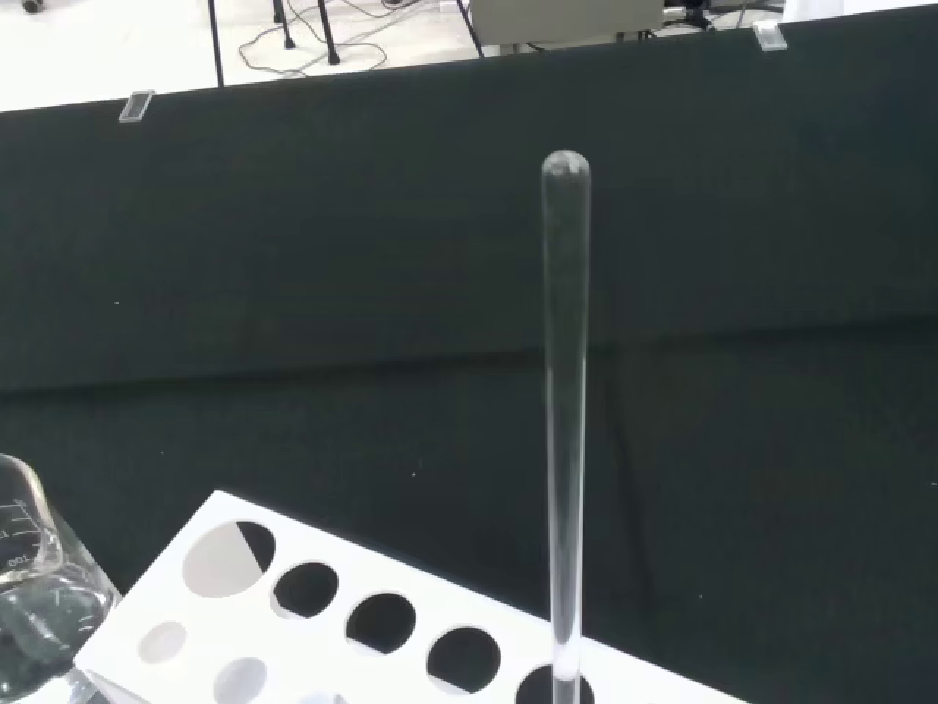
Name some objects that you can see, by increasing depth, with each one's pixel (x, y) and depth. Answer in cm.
1. glass test tube: [566, 175]; 14.7 cm
2. white test tube rack: [204, 624]; 27.6 cm
3. glass beaker: [53, 594]; 31.4 cm
4. clear plastic clip: [768, 34]; 69.0 cm
5. clear plastic clip: [135, 107]; 73.1 cm

